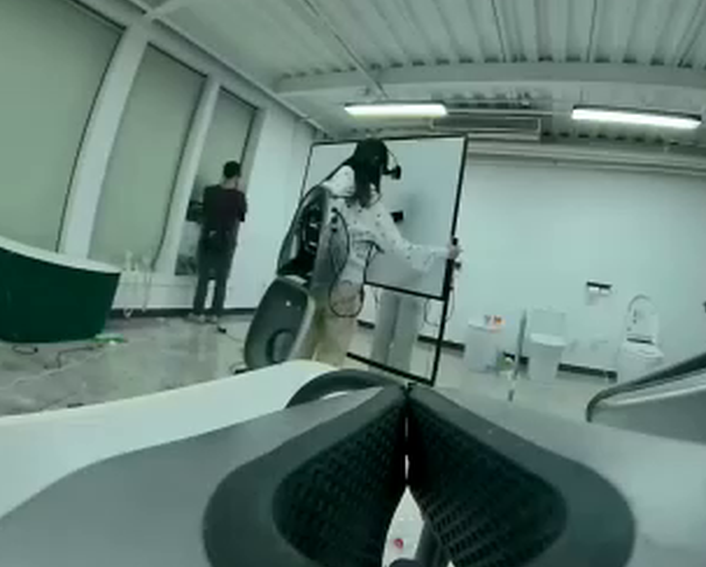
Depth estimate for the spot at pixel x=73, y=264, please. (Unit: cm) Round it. 282 cm.
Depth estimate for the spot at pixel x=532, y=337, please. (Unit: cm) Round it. 436 cm.
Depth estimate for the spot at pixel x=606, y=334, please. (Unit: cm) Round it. 449 cm.
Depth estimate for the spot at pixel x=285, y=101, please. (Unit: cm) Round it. 500 cm.
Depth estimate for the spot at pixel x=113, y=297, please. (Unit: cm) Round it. 312 cm.
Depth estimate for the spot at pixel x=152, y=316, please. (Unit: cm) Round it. 418 cm.
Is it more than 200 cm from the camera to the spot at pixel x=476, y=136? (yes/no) Yes.
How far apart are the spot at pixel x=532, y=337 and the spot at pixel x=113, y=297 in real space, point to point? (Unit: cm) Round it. 483 cm.
